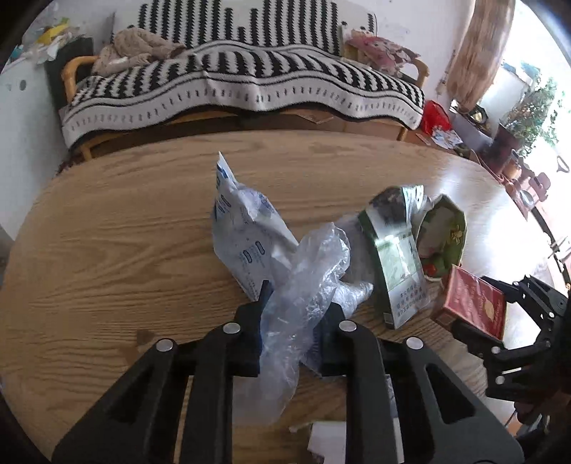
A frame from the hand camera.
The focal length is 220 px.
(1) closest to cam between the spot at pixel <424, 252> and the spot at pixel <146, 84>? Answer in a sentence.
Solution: The nearer one is the spot at pixel <424, 252>.
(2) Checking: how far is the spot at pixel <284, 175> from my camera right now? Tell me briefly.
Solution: Around 26.3 cm.
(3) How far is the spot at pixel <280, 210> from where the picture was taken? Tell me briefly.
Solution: 22.8 cm.
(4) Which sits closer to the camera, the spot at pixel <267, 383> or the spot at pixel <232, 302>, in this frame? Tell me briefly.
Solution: The spot at pixel <267, 383>, I think.
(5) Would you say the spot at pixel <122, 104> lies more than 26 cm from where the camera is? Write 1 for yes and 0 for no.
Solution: 1
